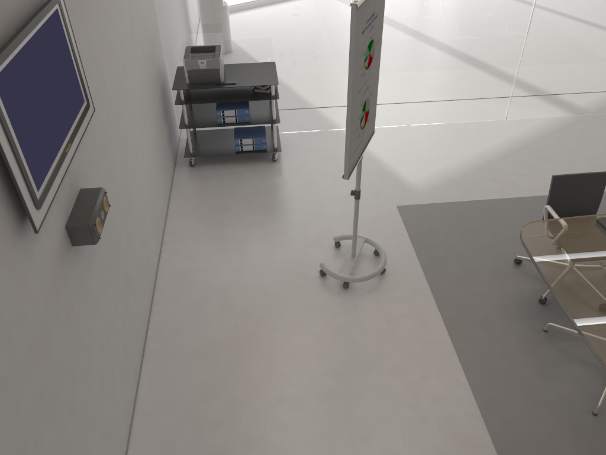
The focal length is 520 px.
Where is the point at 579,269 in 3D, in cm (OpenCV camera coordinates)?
(163, 25, 309)

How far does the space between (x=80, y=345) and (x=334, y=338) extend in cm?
174

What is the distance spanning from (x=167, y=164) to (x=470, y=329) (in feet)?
10.1

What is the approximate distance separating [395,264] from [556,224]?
1246mm

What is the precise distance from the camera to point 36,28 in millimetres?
2045

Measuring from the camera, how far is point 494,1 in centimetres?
525

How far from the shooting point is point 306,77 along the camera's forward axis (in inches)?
218

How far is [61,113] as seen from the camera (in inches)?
88.3

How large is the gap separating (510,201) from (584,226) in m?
1.47

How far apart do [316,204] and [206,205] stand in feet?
3.35

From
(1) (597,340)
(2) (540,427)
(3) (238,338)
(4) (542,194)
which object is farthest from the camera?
(4) (542,194)

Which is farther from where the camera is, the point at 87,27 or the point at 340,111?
the point at 340,111

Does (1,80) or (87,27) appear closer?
(1,80)

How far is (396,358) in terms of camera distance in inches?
137

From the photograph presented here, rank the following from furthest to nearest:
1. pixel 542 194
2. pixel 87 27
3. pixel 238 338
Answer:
pixel 542 194 → pixel 238 338 → pixel 87 27

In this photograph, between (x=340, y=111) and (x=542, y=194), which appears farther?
(x=340, y=111)

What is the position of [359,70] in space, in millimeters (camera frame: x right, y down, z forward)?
(323, -898, 2998)

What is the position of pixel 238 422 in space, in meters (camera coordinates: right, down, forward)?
(-0.38, 1.17, 3.14)

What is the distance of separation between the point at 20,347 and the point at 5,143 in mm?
707

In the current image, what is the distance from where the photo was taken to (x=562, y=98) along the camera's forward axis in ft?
19.7

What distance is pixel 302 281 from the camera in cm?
407

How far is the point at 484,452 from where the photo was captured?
298 cm

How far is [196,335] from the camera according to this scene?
3668 millimetres
